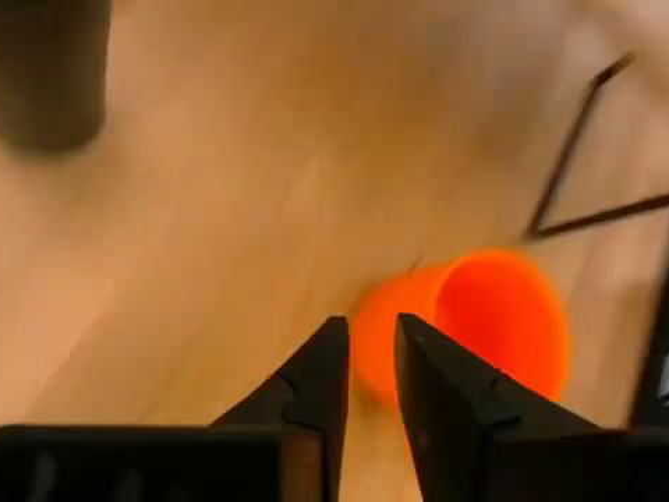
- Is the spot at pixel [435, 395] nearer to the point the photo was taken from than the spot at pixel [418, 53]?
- Yes.
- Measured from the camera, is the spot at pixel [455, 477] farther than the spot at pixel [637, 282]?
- No.
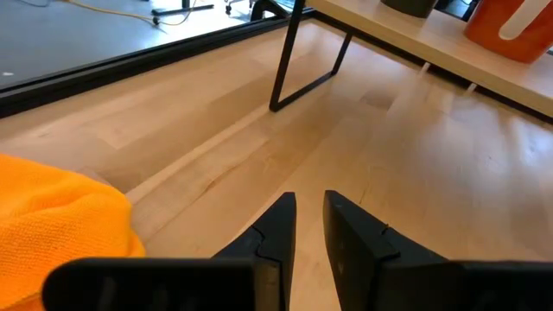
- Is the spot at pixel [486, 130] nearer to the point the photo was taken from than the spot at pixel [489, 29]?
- No.
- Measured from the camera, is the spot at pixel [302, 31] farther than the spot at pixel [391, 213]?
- Yes.
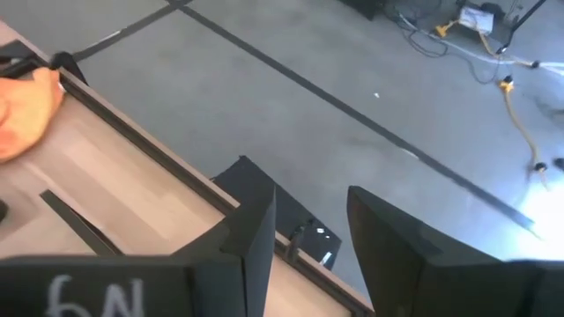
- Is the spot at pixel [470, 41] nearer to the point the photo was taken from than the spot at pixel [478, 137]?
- No.
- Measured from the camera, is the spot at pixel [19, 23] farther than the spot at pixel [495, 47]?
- No.
